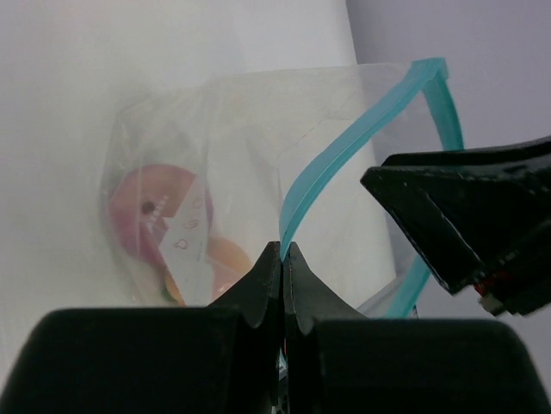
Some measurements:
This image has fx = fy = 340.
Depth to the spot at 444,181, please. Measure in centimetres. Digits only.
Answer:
16.2
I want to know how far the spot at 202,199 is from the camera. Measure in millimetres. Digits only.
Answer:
335
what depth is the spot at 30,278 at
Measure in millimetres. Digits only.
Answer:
230
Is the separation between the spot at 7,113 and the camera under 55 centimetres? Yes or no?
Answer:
Yes.
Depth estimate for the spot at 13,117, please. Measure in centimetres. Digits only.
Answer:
23.2
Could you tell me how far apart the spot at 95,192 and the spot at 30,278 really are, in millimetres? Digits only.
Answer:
75
